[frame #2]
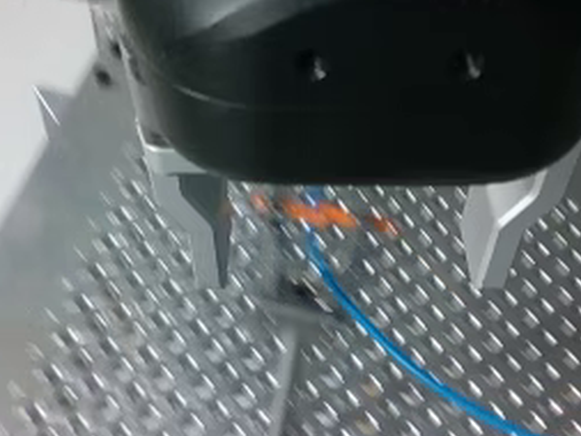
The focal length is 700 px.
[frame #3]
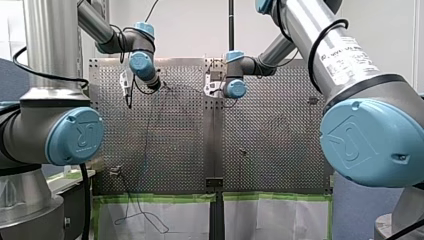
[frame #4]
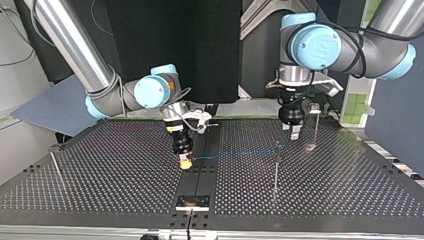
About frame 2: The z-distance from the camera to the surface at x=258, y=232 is 40 cm.
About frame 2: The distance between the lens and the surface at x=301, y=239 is 40 cm.
